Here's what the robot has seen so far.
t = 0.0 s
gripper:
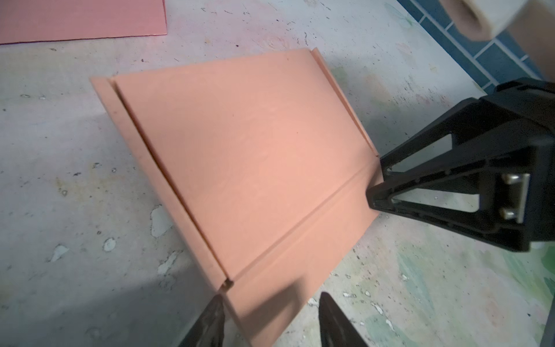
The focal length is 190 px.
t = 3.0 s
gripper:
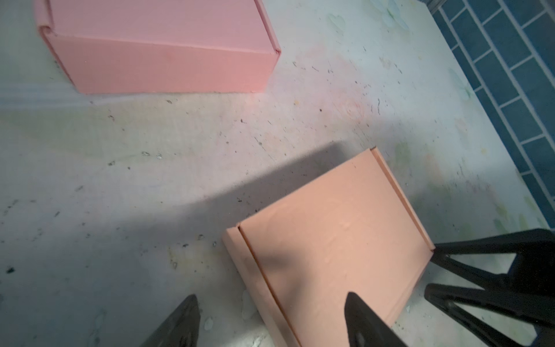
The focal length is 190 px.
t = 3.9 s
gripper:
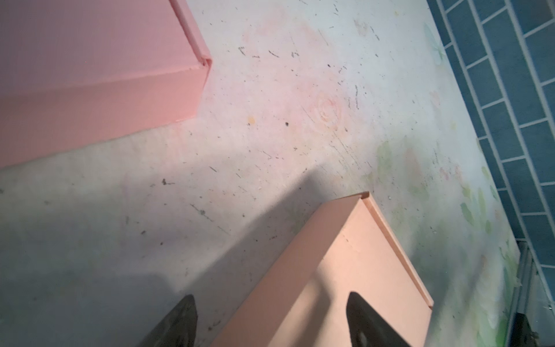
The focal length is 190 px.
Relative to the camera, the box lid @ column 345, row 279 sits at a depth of 11.0 cm.
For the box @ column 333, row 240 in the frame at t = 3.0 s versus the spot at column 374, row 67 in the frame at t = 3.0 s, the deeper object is the spot at column 374, row 67 in the frame at t = 3.0 s.
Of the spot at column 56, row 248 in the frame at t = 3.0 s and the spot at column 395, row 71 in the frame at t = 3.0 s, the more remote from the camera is the spot at column 395, row 71 in the frame at t = 3.0 s.
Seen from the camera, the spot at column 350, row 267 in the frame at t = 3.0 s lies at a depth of 13.4 cm.
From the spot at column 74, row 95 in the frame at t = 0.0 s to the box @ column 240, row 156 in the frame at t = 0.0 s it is 14.6 cm.
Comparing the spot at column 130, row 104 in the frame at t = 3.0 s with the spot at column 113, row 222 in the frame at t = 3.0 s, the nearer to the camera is the spot at column 113, row 222 in the frame at t = 3.0 s.
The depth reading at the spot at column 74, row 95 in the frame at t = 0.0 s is 14.8 cm.
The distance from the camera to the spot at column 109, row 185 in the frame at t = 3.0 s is 13.1 cm.
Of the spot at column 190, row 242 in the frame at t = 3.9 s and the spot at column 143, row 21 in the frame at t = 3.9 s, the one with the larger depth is the spot at column 190, row 242 in the frame at t = 3.9 s.
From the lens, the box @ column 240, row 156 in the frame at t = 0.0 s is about 10.9 cm away.
